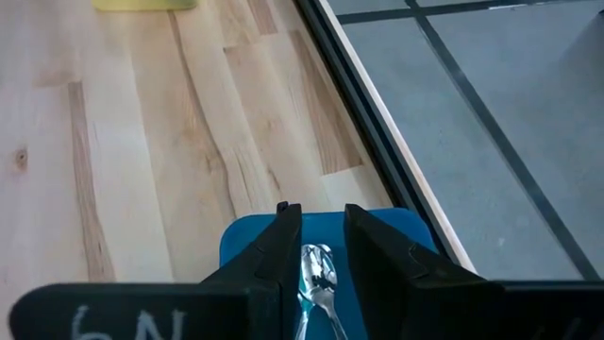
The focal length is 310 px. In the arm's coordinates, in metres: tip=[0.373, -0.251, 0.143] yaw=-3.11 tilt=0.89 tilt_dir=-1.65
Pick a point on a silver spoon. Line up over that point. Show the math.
Silver spoon: at (317, 266)
Where the gripper would land: (290, 284)
Error right in the image ≈ 0.017 m
Error up in the image ≈ 0.008 m
Image right, in the arm's axes = (cos(yaw), sin(yaw)) = (cos(-3.11), sin(-3.11)) = (-1.000, -0.032)
Image up, in the arm's axes = (-sin(yaw), cos(yaw)) = (0.032, -1.000)
Move = error right × image right + error up × image up = 0.017 × (-1.000, -0.032) + 0.008 × (0.032, -1.000) = (-0.017, -0.009) m
New position = tip + move = (0.373, -0.251) + (-0.017, -0.009) = (0.356, -0.260) m
Distance to move = √((-0.017)² + (-0.009)²) = 0.019 m
Lined up already (within 0.02 m)? 0.019 < 0.02, so yes
